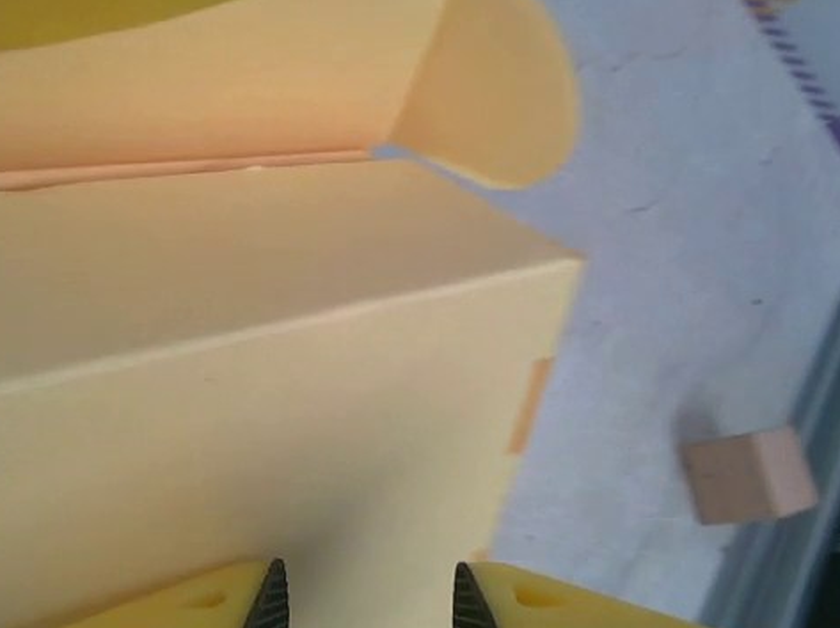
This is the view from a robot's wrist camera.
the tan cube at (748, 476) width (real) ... 29 mm
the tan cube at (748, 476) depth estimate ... 247 mm
